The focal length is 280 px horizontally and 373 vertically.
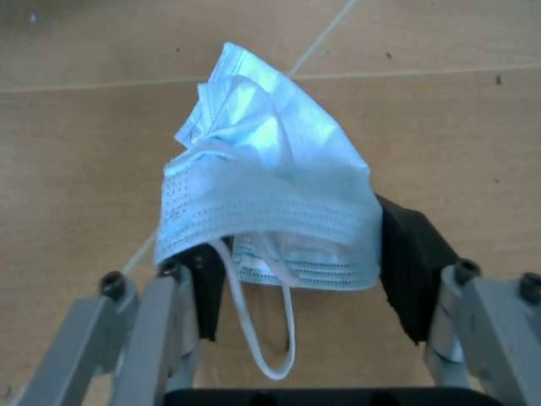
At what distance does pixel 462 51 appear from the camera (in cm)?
17.4

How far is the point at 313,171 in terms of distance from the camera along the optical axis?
0.375 feet

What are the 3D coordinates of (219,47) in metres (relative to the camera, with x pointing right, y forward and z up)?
(-0.032, 0.179, 0.078)

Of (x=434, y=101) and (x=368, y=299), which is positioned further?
(x=434, y=101)

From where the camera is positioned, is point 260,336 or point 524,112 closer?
point 260,336

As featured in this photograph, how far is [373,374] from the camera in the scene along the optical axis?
119 mm

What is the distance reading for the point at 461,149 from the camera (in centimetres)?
15.2

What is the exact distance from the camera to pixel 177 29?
18.5 centimetres

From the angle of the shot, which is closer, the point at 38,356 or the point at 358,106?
the point at 38,356

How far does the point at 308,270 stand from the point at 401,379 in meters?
0.056

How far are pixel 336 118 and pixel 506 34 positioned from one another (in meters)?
0.129

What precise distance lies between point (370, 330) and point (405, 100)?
0.344ft

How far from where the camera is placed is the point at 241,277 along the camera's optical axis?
12.4 cm

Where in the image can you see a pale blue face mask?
(266, 216)

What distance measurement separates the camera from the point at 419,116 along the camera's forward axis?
0.159 m

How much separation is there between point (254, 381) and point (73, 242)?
0.107 metres

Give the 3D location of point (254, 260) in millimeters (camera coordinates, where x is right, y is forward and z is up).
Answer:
(-6, 117, -18)

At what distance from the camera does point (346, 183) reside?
112 millimetres
